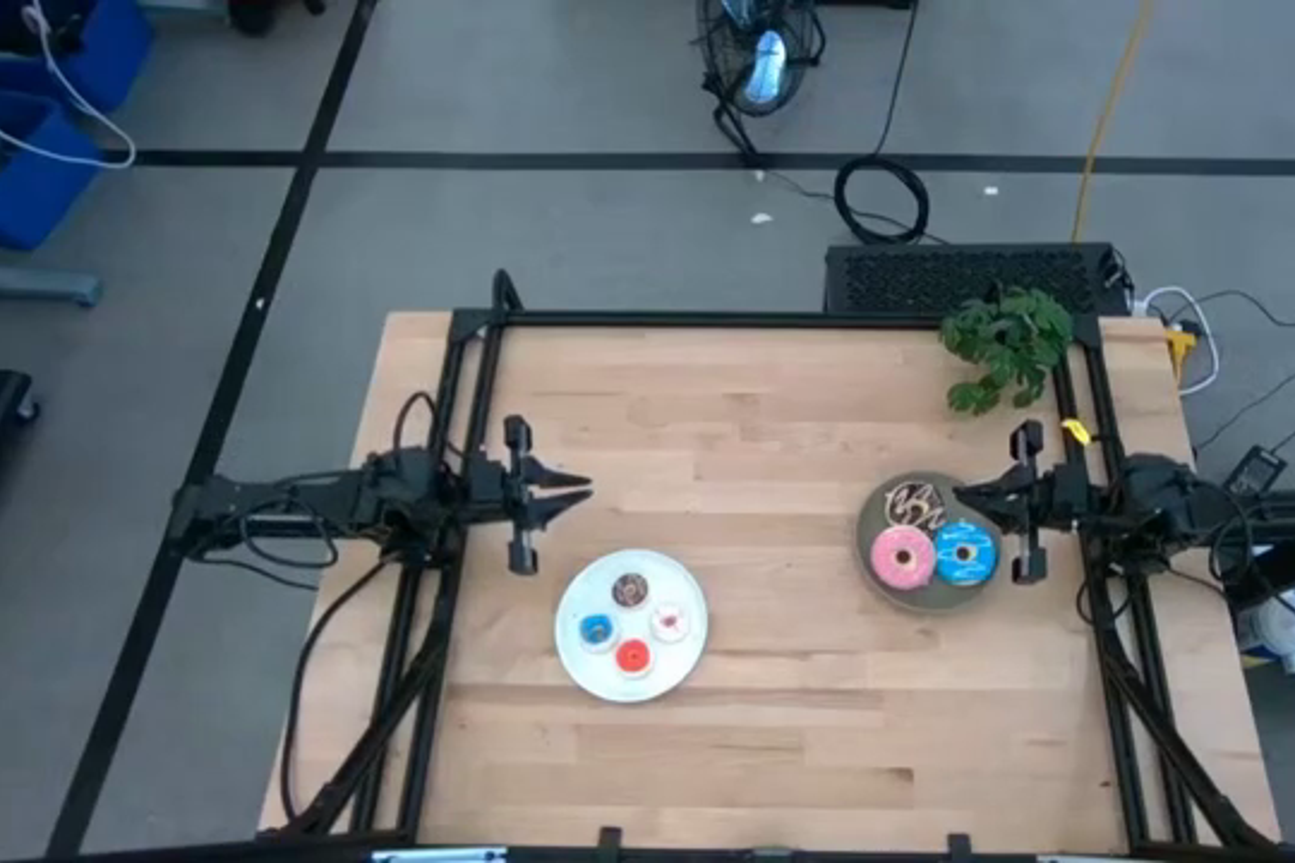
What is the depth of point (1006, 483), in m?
0.86
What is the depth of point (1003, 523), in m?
0.88
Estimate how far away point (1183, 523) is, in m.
0.85
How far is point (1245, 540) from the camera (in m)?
0.90
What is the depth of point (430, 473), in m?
0.81
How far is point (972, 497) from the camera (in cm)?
86.4
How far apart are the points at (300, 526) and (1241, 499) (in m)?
1.09
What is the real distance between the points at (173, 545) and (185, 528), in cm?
4.6
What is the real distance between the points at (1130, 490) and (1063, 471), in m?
0.07
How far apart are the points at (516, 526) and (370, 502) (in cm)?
16.7
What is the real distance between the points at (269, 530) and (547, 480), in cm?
35.2
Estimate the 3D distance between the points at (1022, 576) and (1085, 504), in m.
0.11
